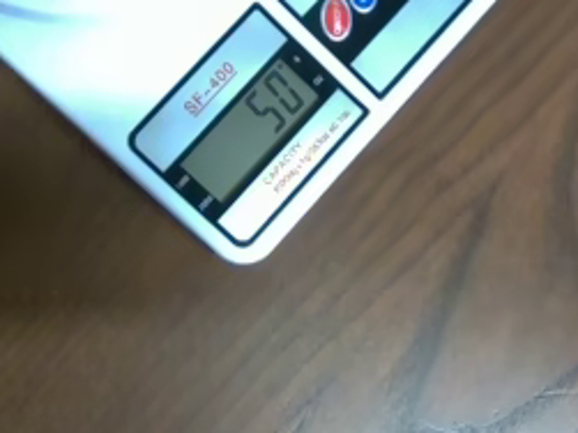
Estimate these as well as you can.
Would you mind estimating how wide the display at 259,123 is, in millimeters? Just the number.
20
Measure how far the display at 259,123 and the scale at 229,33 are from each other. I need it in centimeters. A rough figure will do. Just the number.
3
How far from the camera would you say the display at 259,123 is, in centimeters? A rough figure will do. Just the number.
26
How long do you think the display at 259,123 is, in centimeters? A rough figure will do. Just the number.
5
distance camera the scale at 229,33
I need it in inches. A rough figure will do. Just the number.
10
